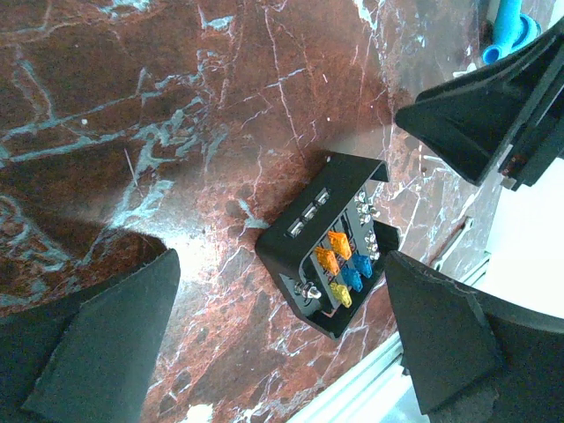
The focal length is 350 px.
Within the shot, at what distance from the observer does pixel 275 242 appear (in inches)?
7.11

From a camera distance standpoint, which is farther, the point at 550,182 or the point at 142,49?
the point at 550,182

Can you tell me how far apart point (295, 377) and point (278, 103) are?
0.20 metres

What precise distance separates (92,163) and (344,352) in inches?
10.62

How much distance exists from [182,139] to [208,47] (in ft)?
0.12

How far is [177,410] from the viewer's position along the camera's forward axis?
178mm

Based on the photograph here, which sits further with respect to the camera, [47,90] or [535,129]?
[535,129]

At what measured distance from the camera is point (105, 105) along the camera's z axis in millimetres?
115

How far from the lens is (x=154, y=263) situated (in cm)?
12.2

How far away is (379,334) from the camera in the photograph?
0.36 metres

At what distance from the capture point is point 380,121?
0.812 feet

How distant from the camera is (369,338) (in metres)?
0.35

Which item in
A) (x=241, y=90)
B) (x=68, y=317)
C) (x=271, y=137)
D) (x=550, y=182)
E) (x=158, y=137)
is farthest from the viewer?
(x=550, y=182)

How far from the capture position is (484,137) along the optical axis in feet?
0.70

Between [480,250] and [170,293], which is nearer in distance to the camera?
[170,293]

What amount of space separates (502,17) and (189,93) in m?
0.36

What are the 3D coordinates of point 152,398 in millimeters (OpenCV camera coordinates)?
(-63, 90, 164)

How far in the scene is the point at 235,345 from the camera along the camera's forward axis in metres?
0.20

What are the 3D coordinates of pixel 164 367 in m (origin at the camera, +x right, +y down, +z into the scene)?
(-0.057, 0.074, 0.164)

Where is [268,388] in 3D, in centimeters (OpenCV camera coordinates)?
(-1.0, 12.1, 23.5)

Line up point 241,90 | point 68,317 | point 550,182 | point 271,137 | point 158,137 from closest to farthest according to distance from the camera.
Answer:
1. point 68,317
2. point 158,137
3. point 241,90
4. point 271,137
5. point 550,182

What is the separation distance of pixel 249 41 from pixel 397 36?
13.3 cm

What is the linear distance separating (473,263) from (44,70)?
66.6cm
